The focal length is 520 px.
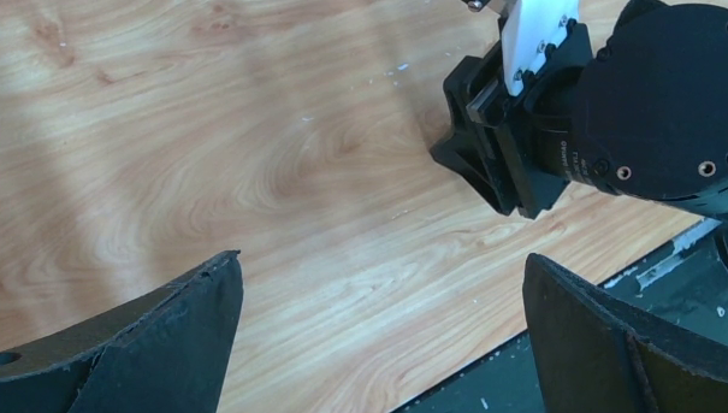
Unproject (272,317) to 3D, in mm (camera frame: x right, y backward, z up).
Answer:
(-56, -322, -68)

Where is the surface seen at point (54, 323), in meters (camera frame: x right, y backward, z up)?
(-0.165, -0.282, -0.062)

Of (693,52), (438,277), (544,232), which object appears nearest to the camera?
(693,52)

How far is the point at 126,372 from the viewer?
0.084 metres

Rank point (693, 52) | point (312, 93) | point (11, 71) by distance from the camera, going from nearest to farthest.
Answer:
point (693, 52) → point (11, 71) → point (312, 93)

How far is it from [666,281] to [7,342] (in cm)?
47.1

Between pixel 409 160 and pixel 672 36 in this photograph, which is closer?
pixel 672 36

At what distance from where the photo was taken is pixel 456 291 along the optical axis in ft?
1.202

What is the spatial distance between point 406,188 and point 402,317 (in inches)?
3.44

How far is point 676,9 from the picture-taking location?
0.472 feet

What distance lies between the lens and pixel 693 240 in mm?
449

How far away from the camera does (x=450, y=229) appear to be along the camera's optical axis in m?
0.367

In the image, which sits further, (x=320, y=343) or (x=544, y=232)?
(x=544, y=232)

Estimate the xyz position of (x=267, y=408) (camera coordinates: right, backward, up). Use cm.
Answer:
(-5.8, -31.8, -12.3)

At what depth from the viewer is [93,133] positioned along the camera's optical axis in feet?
0.961

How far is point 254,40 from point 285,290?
15.7 cm

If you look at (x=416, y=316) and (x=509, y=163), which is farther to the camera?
(x=416, y=316)

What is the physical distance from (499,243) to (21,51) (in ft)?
1.050

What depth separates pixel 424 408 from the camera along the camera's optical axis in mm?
352

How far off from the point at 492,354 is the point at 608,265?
0.128m

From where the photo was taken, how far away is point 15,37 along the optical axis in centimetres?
28.2

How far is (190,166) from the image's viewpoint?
31.0cm

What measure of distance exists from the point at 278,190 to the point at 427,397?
0.566 feet
